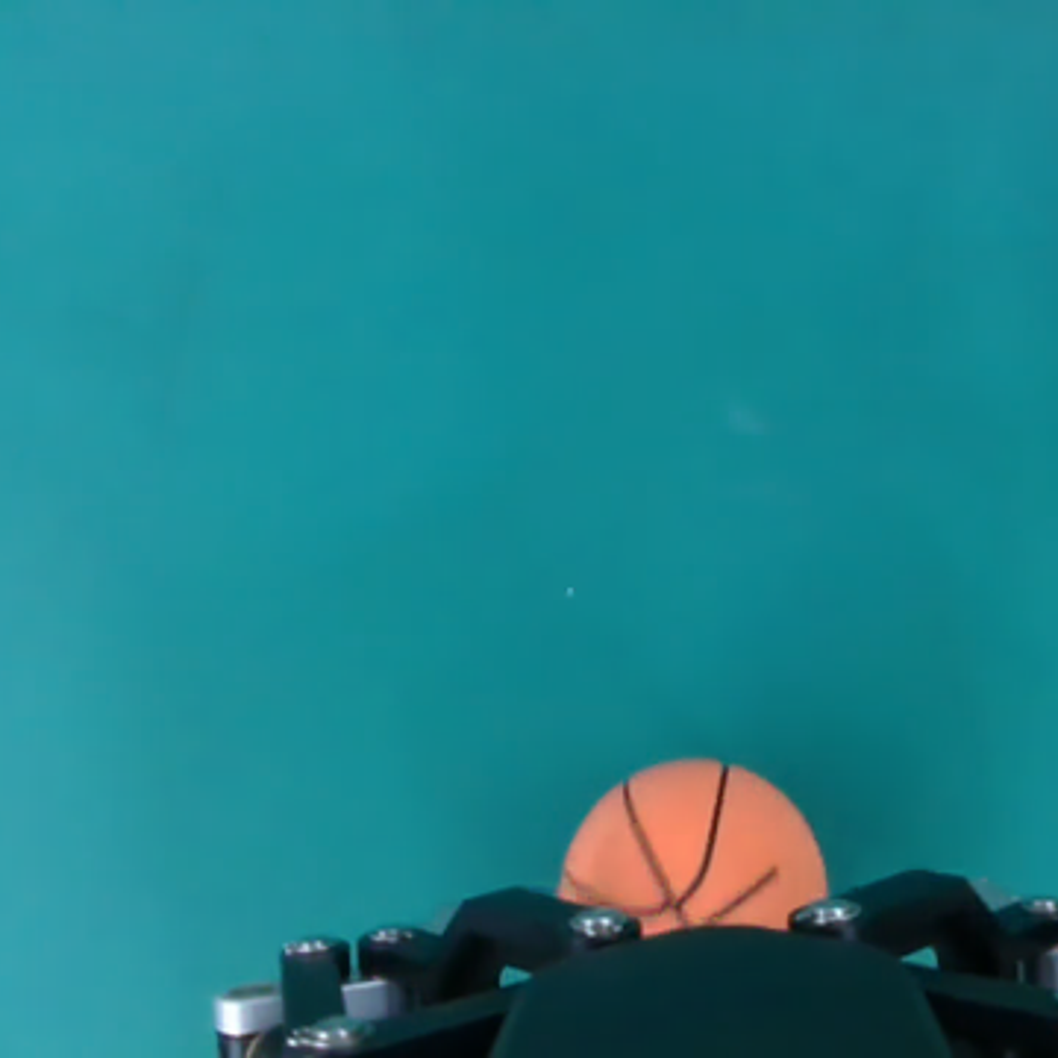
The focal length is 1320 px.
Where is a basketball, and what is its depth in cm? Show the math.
Location: (695, 853)
Edges: (569, 852), (816, 840)
Span in the image = sqrt((816 - 569)**2 + (852 - 840)**2) = 247 px
Physical span ~ 5.3 cm
Distance = focal length * physical span / span in the image = 1320 * 5.3 / 247 = 28.3 cm
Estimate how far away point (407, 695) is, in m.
0.329
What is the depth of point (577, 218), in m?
0.333
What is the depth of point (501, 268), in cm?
33.3
